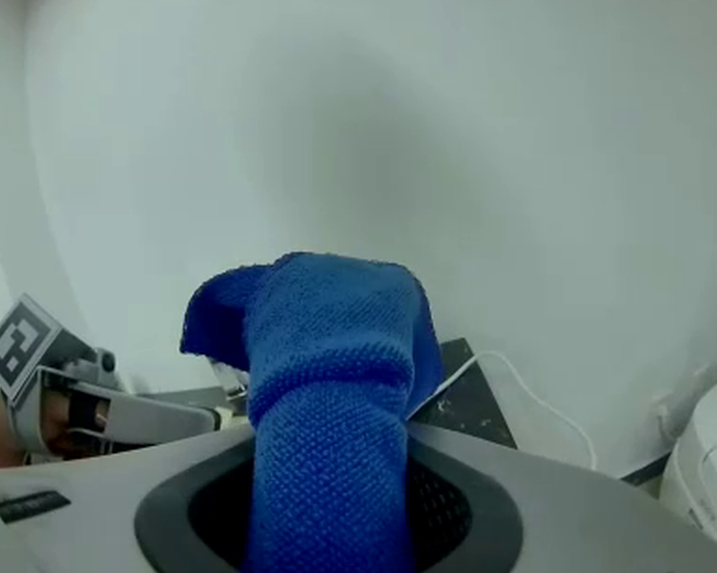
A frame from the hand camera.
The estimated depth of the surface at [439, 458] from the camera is 71 mm.
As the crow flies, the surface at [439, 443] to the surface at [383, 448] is 26 mm.
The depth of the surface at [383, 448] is 63 mm.
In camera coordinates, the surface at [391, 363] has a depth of 72 mm.
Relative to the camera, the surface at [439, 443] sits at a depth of 79 mm.
